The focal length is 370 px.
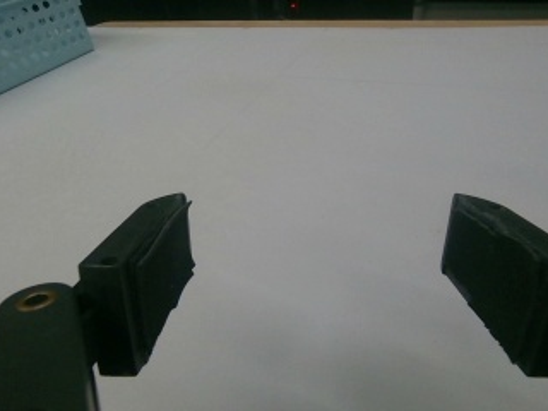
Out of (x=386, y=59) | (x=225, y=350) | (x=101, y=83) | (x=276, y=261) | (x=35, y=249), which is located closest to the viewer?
(x=225, y=350)

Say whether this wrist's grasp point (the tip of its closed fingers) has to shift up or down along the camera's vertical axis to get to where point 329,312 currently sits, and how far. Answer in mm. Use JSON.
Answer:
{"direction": "down", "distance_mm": 39}

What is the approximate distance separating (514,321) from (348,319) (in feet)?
0.29

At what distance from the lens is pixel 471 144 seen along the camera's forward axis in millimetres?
235

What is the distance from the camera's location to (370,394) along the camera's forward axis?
13.1 centimetres

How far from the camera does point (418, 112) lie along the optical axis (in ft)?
0.90

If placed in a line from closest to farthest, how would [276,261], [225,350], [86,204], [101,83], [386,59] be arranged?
[225,350], [276,261], [86,204], [386,59], [101,83]

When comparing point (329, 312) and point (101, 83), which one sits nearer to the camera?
point (329, 312)

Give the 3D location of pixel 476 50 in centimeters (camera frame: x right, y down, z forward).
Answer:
(19.5, -14.9, 34.9)

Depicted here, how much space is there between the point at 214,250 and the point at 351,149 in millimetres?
117

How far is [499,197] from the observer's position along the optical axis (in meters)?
0.20

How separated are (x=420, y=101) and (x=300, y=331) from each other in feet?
0.71

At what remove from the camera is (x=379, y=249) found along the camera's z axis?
18.1cm

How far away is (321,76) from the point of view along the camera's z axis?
13.83 inches

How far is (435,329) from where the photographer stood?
14.6 centimetres

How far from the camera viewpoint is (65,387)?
0.158 ft

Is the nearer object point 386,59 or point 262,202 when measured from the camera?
point 262,202

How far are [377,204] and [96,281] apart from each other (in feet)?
0.54

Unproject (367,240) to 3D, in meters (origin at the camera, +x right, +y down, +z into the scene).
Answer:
(0.047, 0.018, 0.186)

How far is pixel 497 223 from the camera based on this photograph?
78mm

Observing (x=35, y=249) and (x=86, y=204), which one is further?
(x=86, y=204)

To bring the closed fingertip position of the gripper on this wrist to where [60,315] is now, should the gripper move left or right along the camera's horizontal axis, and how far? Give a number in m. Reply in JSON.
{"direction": "left", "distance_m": 0.047}

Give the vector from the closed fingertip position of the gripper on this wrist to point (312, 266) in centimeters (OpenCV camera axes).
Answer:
(0.6, 2.3, 6.7)

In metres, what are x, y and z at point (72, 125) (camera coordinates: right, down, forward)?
(-0.181, -0.072, 0.340)

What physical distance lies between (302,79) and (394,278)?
0.786ft

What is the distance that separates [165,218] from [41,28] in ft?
1.64

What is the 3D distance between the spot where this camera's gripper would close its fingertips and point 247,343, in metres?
0.07
